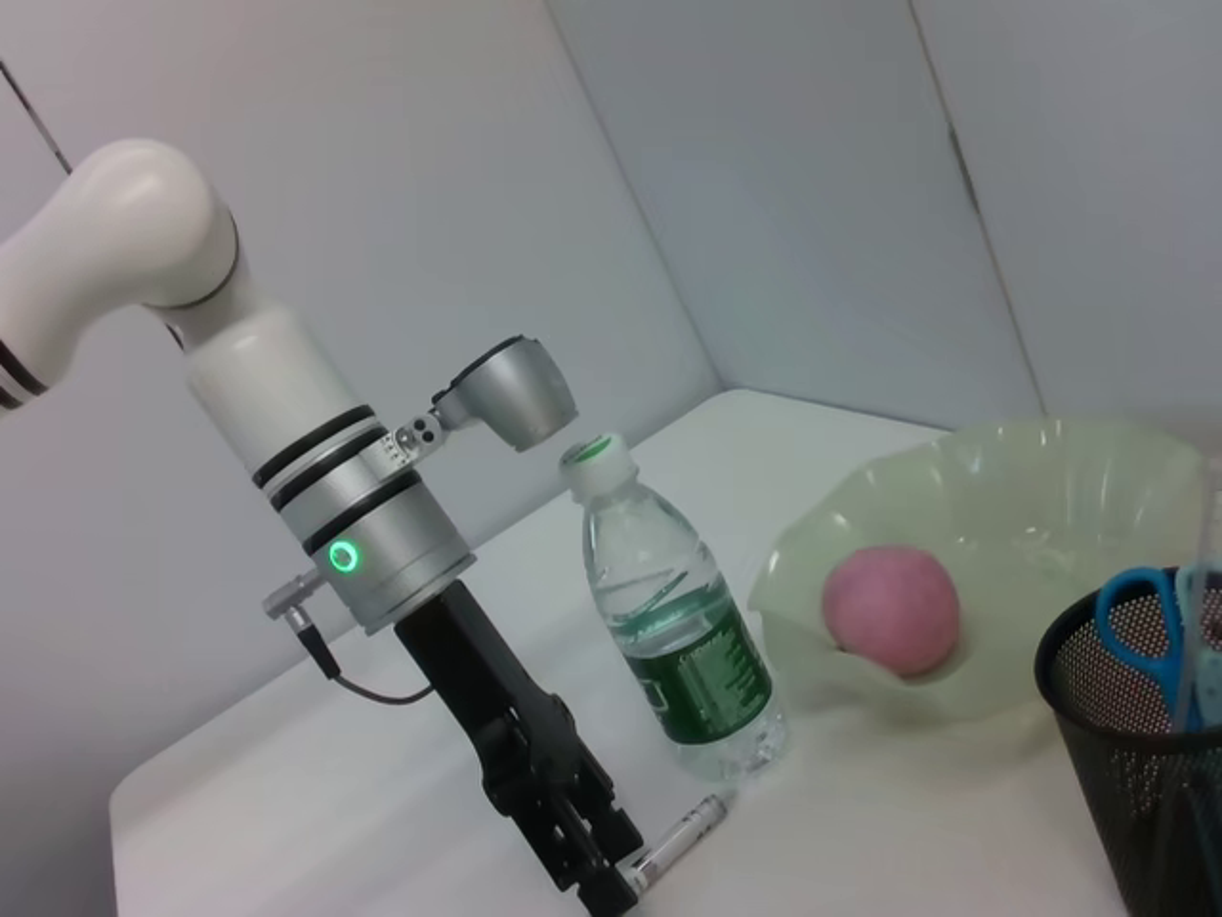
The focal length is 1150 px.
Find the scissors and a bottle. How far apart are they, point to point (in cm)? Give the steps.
Scissors: pixel (1159, 669), depth ≈ 38.0 cm
Bottle: pixel (663, 600), depth ≈ 51.9 cm
Gap across the image ≈ 15.7 cm
Depth gap = 51.9 − 38.0 = 13.9 cm
Straight-line distance = √(gap across the image² + depth gap²) = √(15.7² + 13.9²) = 21.0 cm
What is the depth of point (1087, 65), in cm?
52.1
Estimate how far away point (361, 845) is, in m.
0.65
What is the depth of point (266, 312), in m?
0.47
